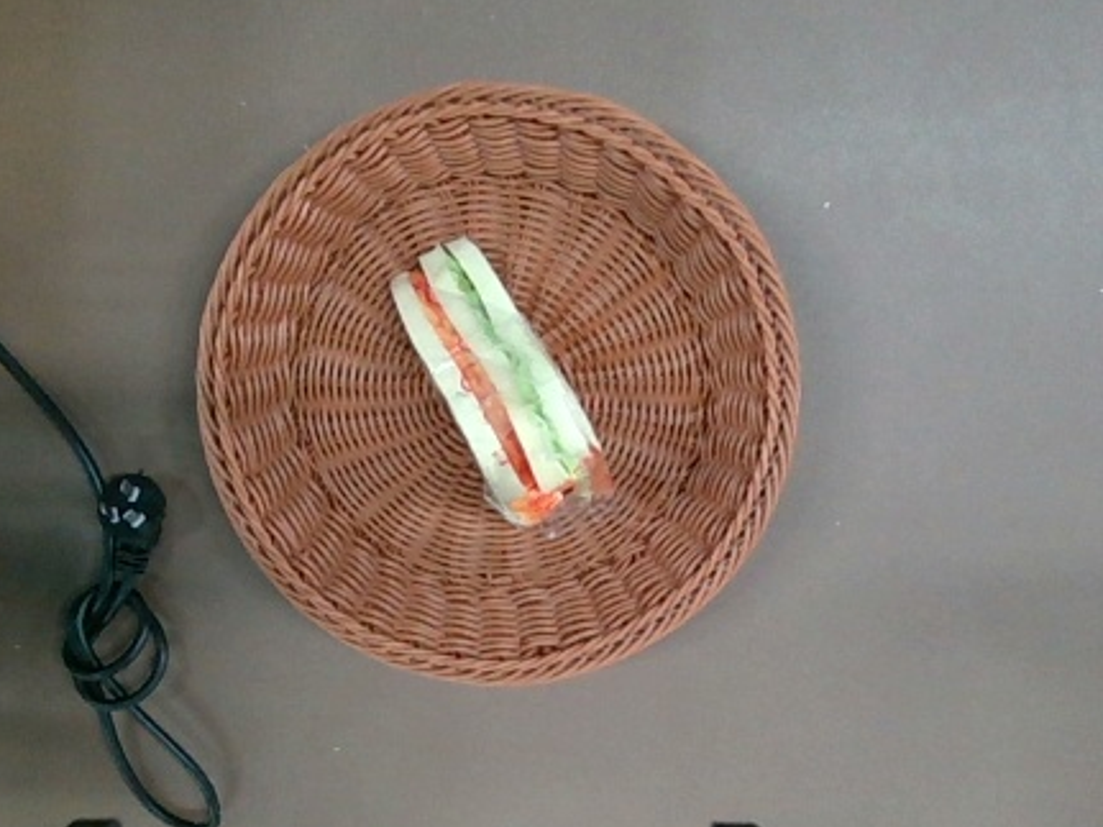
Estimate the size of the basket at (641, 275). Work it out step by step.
True size ~ 29.0 cm
Opposite edges: (497, 85), (497, 682)
Size in the image = 682 - 85 = 597 px
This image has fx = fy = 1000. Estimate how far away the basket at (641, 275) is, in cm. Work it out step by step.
Depth = focal length * true size / size in the image = 1000 * 29.0 / 597 = 48.6 cm
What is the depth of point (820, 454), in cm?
53.6
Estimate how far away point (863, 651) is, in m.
0.565
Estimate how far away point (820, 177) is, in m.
0.498
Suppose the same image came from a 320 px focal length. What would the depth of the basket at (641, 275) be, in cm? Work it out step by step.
Depth = focal length * true size / size in the image = 320 * 29.0 / 597 = 15.5 cm
